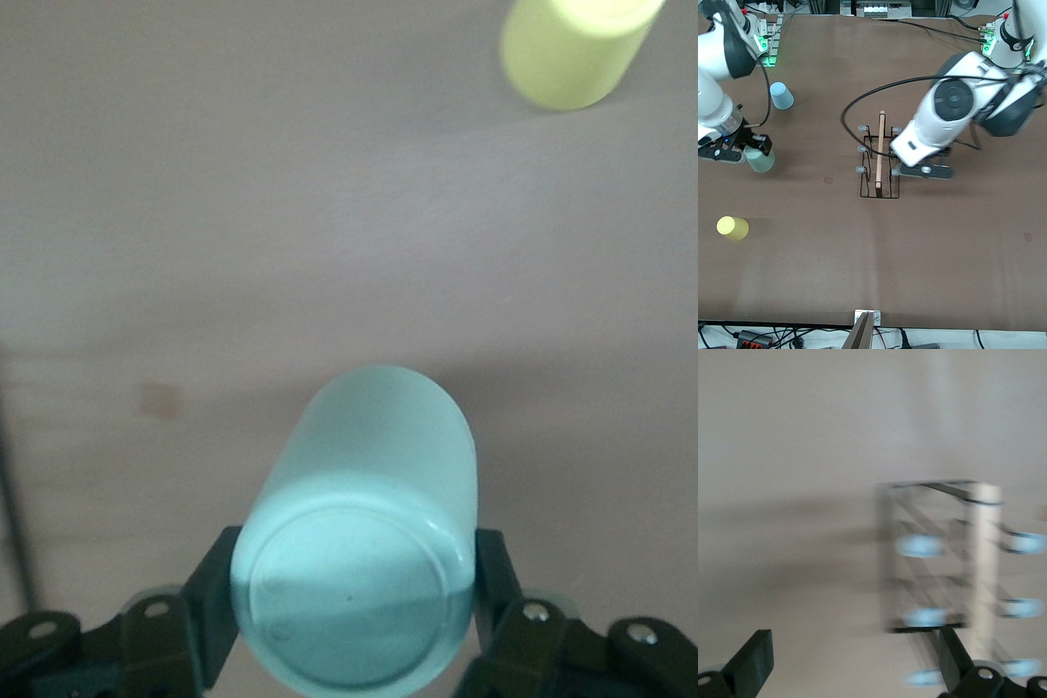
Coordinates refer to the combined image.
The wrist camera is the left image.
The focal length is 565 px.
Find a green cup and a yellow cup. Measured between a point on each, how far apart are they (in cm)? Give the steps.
Green cup: at (365, 566), depth ≈ 11.9 cm
Yellow cup: at (573, 44), depth ≈ 26.3 cm
Gap in the image plane ≈ 21.0 cm
Depth gap = 26.3 - 11.9 = 14.4 cm
Total distance = √(gap in the image plane² + depth gap²) = √(21.0² + 14.4²) = 25.5 cm
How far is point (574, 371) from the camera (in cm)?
35.0
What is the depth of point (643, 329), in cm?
34.4
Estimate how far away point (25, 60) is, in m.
0.349
